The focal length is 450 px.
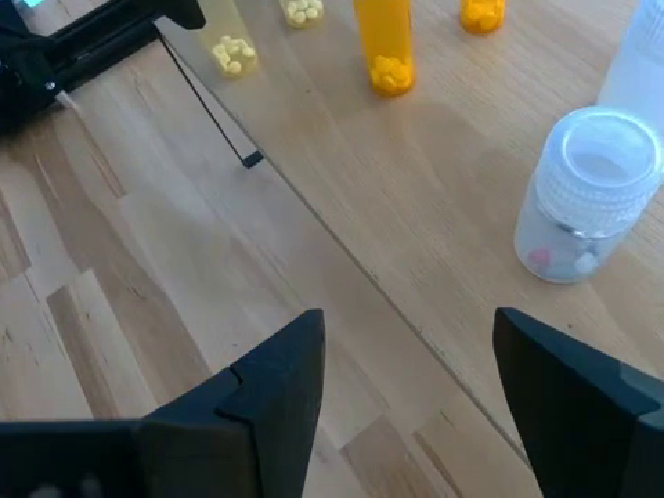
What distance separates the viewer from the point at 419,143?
202 mm

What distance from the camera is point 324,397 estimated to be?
31.0 centimetres

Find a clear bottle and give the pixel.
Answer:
[587,194]

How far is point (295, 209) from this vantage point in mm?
383

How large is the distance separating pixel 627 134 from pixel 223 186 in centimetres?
34.5

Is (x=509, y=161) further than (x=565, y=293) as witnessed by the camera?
Yes

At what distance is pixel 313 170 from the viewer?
0.208m

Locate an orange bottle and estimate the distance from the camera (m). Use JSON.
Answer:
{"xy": [386, 44], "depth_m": 0.193}

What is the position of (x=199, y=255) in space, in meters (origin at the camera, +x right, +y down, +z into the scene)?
(-0.109, 0.005, 0.384)

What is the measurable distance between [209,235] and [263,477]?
34.1 cm

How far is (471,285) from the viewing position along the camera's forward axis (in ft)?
0.552

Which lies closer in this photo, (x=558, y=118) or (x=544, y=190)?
(x=544, y=190)

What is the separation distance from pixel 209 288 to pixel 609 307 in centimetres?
29.2

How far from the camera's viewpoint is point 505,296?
0.536 feet

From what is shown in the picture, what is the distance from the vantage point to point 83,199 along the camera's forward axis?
1.439 feet

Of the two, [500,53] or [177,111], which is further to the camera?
[177,111]

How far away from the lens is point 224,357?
1.113 feet

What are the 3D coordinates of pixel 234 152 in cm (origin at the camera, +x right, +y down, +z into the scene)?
(-8.9, -8.9, 42.5)

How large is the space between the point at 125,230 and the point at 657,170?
404mm
